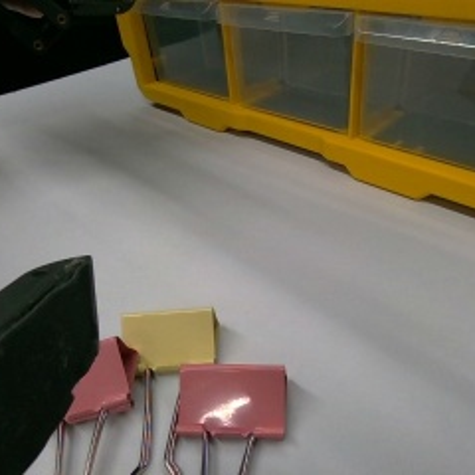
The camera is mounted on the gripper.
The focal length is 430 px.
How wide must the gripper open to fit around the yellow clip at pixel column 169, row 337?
The yellow clip at pixel column 169, row 337: about 2.7 centimetres.
